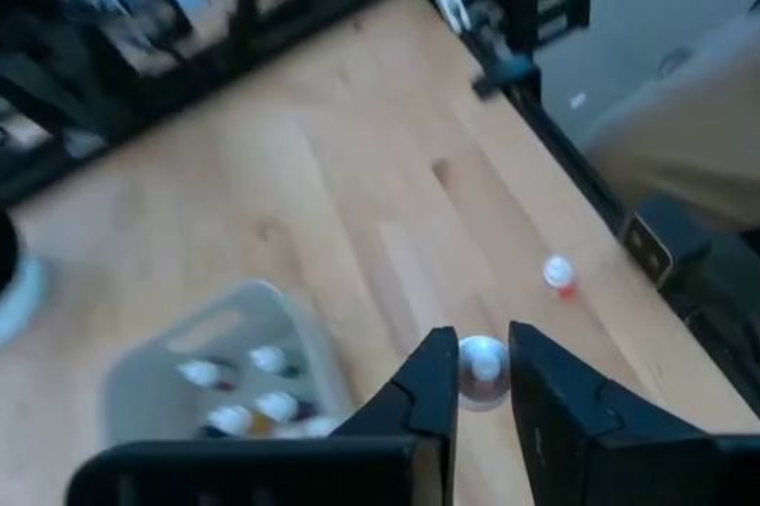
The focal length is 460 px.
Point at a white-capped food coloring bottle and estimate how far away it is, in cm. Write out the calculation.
Location: (482, 360)
Opposite edges: (483, 334), (486, 410)
Apparent span = √((486 − 483)² + (410 − 334)²) = 76 px
Physical span ≈ 1.7 cm
Depth = focal length × physical span ÷ apparent span = 460 × 1.7 ÷ 76 = 10.3 cm
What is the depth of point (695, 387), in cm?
28.0
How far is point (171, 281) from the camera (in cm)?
41.9
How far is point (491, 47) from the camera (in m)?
0.447
